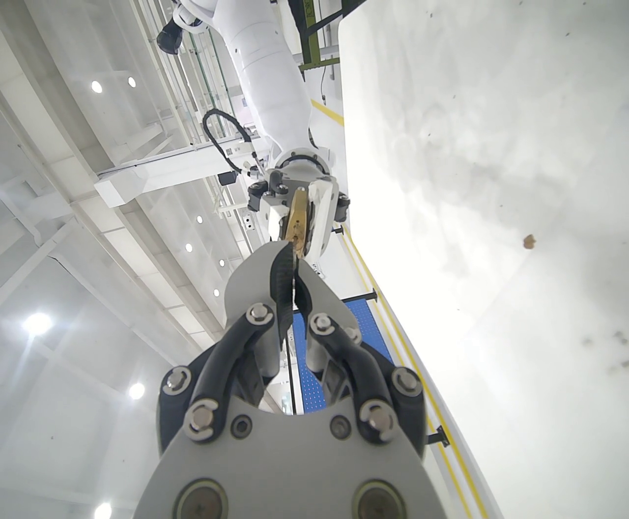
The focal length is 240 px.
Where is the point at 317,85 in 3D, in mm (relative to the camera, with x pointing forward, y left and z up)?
(3154, -272, 2428)

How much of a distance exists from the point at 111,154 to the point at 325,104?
361.6 cm

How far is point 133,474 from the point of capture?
2971 millimetres

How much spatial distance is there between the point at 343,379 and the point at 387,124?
17.95 inches

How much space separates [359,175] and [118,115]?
5115mm

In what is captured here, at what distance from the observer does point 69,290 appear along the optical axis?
9.085ft

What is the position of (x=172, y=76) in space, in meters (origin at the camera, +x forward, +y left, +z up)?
(4.213, 2.361, 3.492)

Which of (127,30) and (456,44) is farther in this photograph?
(127,30)

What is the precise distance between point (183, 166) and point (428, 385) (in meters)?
4.095

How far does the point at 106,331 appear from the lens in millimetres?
3112

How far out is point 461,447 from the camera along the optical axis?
1.463 metres

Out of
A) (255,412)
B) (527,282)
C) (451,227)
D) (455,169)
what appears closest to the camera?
(255,412)

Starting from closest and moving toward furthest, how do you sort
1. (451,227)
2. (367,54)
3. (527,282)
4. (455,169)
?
(527,282)
(455,169)
(451,227)
(367,54)

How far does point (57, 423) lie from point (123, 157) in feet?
13.220

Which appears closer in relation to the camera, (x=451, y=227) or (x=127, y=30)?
(x=451, y=227)

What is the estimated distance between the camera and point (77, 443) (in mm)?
2449

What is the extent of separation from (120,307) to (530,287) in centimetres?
431.9

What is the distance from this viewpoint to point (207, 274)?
5.129 metres

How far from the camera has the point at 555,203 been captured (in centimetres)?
16.6

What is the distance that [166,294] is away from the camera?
4096 mm

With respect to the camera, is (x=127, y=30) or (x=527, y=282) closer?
(x=527, y=282)

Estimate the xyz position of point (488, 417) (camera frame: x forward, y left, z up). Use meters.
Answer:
(0.291, -0.253, -0.205)

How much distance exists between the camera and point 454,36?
0.215m
